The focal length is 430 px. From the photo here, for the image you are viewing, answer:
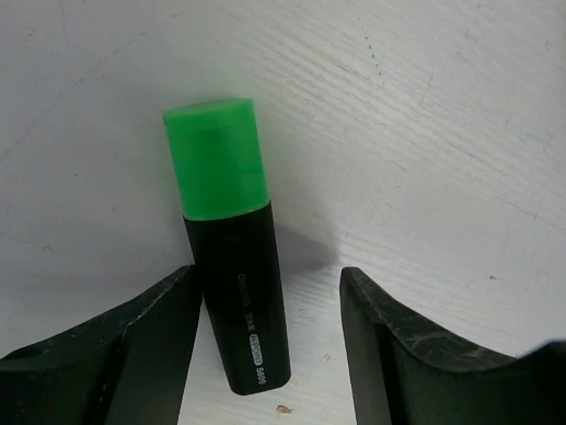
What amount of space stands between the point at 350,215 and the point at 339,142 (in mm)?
26

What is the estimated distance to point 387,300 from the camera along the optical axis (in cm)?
10.7

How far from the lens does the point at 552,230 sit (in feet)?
0.560

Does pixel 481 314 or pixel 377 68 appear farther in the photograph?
pixel 481 314

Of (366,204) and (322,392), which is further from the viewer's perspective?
(322,392)

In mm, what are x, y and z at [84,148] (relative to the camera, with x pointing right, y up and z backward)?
(-60, 19, -131)

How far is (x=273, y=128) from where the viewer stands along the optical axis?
0.139 m

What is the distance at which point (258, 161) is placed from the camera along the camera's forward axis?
12.9cm

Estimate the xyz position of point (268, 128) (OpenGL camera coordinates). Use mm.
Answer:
(-5, 27, -138)

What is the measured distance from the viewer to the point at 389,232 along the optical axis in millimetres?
158

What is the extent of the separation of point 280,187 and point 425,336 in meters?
0.076

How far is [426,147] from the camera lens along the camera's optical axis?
15.0cm

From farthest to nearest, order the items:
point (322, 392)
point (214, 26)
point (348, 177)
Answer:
point (322, 392) > point (348, 177) > point (214, 26)

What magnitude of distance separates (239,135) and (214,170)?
0.012m

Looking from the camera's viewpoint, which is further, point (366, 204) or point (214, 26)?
point (366, 204)

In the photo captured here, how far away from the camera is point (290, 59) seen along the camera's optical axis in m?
0.133

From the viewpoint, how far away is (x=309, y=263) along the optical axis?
0.156m

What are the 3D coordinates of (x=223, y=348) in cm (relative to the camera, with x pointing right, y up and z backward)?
(-2.1, -4.7, -14.8)

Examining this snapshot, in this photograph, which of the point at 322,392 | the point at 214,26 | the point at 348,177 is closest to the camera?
the point at 214,26

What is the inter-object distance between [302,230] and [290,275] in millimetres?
18

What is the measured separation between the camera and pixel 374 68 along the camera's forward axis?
0.453 feet

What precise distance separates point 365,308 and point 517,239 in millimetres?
101

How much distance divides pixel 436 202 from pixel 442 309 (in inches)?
1.87
